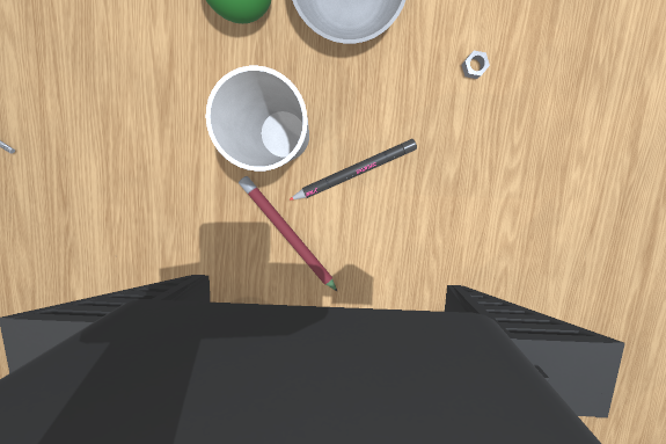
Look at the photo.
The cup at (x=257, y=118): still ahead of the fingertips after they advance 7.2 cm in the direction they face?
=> yep
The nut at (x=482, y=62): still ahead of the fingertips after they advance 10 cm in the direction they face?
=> yep
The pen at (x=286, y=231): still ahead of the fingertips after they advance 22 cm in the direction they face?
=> nope
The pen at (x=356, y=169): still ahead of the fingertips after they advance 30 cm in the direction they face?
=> nope
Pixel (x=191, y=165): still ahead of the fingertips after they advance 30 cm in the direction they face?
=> nope
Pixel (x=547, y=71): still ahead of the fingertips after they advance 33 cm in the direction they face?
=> nope
